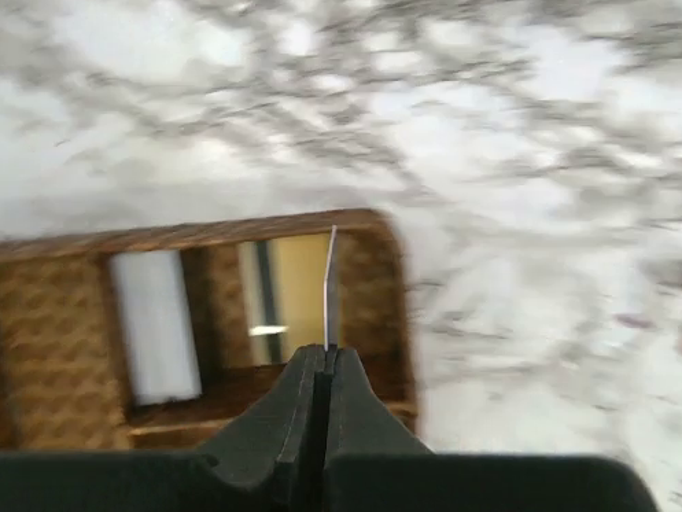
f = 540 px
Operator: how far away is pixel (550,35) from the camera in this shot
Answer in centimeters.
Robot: 31.6 centimeters.
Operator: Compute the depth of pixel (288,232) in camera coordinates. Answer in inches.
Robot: 11.0 inches.
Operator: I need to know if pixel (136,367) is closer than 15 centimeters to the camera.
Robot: Nope.
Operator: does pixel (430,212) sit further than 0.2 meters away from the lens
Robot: Yep.
